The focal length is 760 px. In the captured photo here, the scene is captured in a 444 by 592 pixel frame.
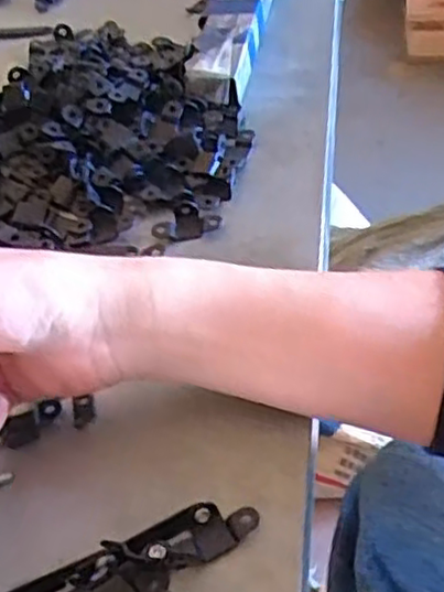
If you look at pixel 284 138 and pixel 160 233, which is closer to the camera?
pixel 160 233

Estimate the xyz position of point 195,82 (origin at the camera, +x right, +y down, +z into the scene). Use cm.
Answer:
(-1.4, -11.8, 42.0)

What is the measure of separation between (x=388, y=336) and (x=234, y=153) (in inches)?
6.41

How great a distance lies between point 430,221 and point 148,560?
909 mm

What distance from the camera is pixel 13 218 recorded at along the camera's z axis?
387mm

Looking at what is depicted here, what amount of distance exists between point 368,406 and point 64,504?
4.80 inches

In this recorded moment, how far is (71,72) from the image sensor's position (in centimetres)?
43.3

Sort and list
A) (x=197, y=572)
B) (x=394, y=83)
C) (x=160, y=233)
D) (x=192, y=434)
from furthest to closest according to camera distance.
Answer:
(x=394, y=83)
(x=160, y=233)
(x=192, y=434)
(x=197, y=572)

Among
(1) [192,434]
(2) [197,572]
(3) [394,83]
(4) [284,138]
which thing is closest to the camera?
(2) [197,572]

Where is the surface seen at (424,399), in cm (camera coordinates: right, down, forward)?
(7.7, 3.9, 28.1)

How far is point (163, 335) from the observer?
0.272m

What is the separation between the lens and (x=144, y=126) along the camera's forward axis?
40.7 centimetres

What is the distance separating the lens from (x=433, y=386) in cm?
27.8

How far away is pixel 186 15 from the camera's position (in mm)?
502

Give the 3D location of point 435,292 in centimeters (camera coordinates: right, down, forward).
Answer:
(8.2, -0.1, 28.4)

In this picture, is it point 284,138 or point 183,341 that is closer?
point 183,341

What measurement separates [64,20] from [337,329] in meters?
0.349

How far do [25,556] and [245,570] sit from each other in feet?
0.269

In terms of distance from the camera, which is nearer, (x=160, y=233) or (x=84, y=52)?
(x=160, y=233)

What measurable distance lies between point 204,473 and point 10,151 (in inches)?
8.97

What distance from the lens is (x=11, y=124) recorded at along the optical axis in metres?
0.427

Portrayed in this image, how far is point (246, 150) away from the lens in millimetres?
402

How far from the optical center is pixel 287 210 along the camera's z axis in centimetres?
37.5
